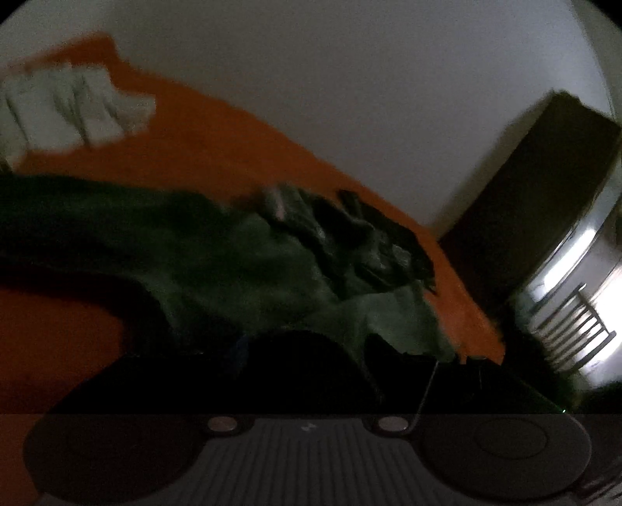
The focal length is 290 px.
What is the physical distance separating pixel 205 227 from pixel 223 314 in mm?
113

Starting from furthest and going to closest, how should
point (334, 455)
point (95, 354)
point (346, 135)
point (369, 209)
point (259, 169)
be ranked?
point (346, 135) > point (369, 209) > point (259, 169) > point (95, 354) > point (334, 455)

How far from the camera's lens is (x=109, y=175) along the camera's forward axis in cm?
30.7

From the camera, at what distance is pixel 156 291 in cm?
21.8

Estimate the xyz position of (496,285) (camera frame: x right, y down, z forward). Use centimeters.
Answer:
(88.1, 8.4, 116.0)

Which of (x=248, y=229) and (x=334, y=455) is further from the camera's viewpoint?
(x=248, y=229)

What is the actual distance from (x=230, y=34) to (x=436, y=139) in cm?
93.6

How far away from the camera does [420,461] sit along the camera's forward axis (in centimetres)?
4.9

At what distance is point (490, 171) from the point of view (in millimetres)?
1263

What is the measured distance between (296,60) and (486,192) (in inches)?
45.26

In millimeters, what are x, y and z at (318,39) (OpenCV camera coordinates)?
(32, -789, 769)

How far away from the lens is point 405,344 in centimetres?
39.0

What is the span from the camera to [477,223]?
1328mm

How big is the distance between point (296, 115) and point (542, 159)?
3.907 feet

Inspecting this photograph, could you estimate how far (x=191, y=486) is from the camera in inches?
1.60

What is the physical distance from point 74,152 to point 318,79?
849mm

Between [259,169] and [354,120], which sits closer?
[259,169]

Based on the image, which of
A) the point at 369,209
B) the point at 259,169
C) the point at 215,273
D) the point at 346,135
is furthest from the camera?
the point at 346,135

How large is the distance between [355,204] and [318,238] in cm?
29.8

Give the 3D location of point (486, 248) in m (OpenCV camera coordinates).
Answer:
(0.880, -0.096, 1.250)

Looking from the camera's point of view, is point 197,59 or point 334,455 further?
point 197,59

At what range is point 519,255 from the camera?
1076 mm

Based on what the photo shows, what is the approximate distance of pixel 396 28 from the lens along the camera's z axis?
0.760 meters
